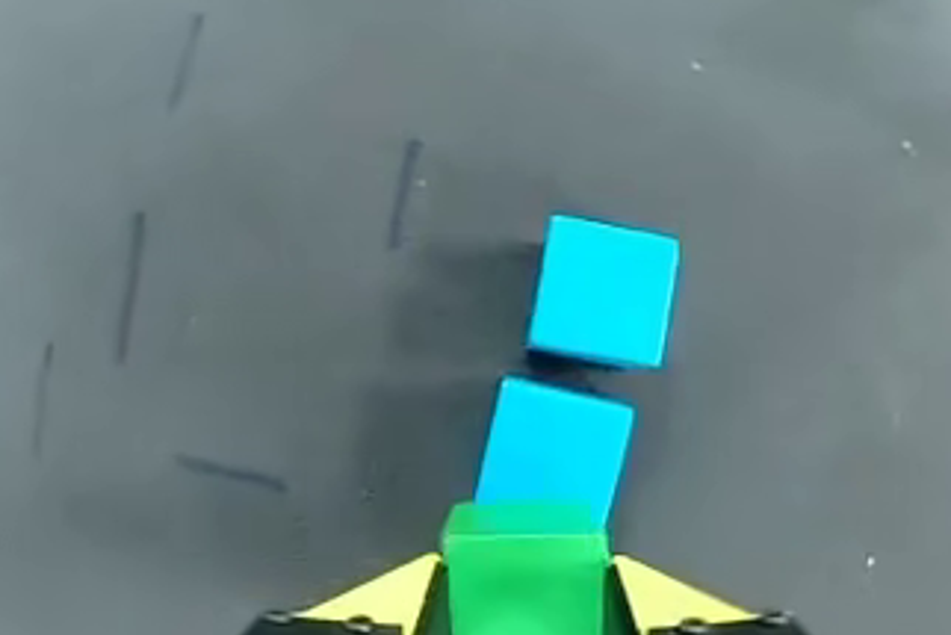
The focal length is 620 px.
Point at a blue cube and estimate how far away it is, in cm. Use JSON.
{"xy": [603, 293], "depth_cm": 13.7}
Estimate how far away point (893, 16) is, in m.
0.177
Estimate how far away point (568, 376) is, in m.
0.166
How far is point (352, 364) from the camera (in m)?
0.164
